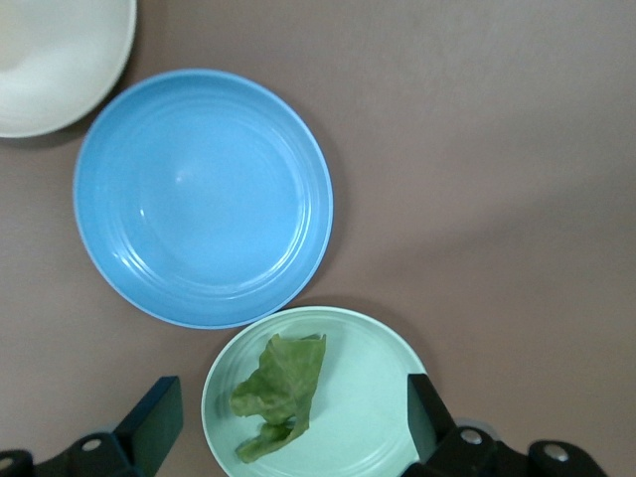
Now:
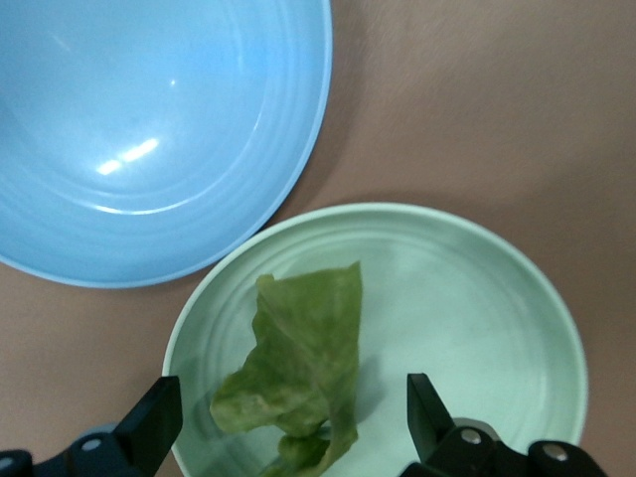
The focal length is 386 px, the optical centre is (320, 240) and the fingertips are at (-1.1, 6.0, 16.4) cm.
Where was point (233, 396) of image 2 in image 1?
[243, 395]
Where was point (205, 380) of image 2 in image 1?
[225, 383]
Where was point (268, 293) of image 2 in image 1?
[277, 346]
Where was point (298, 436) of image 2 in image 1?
[274, 424]
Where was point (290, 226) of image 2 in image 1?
[293, 311]
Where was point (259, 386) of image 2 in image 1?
[259, 391]
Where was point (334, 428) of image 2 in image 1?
[297, 421]
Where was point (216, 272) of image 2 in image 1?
[247, 329]
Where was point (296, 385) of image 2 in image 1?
[281, 394]
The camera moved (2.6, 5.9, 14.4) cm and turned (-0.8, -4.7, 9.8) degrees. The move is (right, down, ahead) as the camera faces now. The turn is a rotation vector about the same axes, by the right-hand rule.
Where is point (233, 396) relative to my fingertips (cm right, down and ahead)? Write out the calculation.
Match in image 1: (243, 395)
Lens distortion: small
Without the rotation = (243, 395) rotated by (0.8, 4.7, -9.8) degrees = (302, 395)
Disparity in x = 302 - 233 = 69 px
Pixels from centre = 302 - 320 = -18 px
Depth = (focal length * move right - pixels from centre * move ahead) / disparity = (386 * 2.6 - (-18) * 14.4) / 69 = (1003.6 - (-259.2)) / 69 = 1262.8 / 69 = 18.3 cm
Right of the camera = (x - centre x) * depth / focal length = (233 - 320) * 18.3 / 386 = -4.1 cm
Down from the camera = (y - centre y) * depth / focal length = (396 - 240) * 18.3 / 386 = 7.4 cm
Offset = (right, down, depth) - fingertips = (-4.1, 7.4, 18.3) - (-1.1, 6.0, 16.4) = (-3.0, 1.4, 1.9) cm
Between the fingers? no
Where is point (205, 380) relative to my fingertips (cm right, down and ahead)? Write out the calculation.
Match in image 1: (225, 383)
Lens distortion: small
Without the rotation = (225, 383) rotated by (0.8, 4.7, -9.8) degrees = (283, 386)
Disparity in x = 283 - 205 = 78 px
Pixels from centre = 283 - 320 = -37 px
Depth = (focal length * move right - pixels from centre * move ahead) / disparity = (386 * 2.6 - (-37) * 14.4) / 78 = (1003.6 - (-532.8)) / 78 = 1536.4 / 78 = 19.7 cm
Right of the camera = (x - centre x) * depth / focal length = (205 - 320) * 19.7 / 386 = -5.9 cm
Down from the camera = (y - centre y) * depth / focal length = (380 - 240) * 19.7 / 386 = 7.1 cm
Offset = (right, down, depth) - fingertips = (-5.9, 7.1, 19.7) - (-1.1, 6.0, 16.4) = (-4.8, 1.1, 3.3) cm
Between the fingers? no
